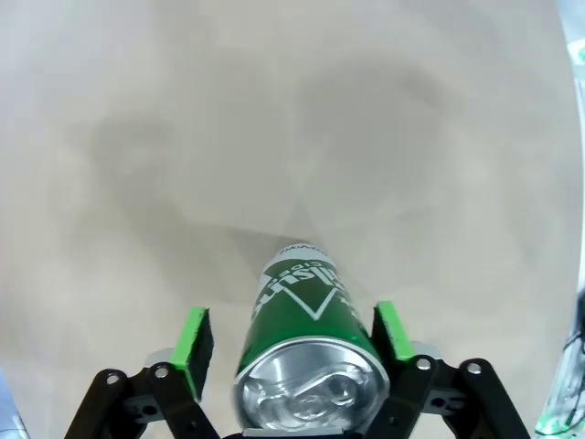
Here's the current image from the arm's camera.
Where along the depth axis is the surface at x=405, y=187, counting from the camera?
[A] 13 centimetres
[B] 22 centimetres
Answer: B
Where along the depth axis is the can at x=306, y=347, counting from the camera?
[A] 5 centimetres
[B] 10 centimetres
Answer: B
Where along the depth axis is the surface at x=199, y=423, counting from the camera?
[A] 11 centimetres
[B] 7 centimetres
[C] 16 centimetres
Answer: B
Where along the depth axis is the surface at x=421, y=270, counting from the camera?
[A] 15 centimetres
[B] 36 centimetres
[C] 23 centimetres
[D] 55 centimetres
Answer: C
Where along the depth axis is the surface at x=128, y=37, counting from the camera?
[A] 9 centimetres
[B] 20 centimetres
[C] 14 centimetres
Answer: B
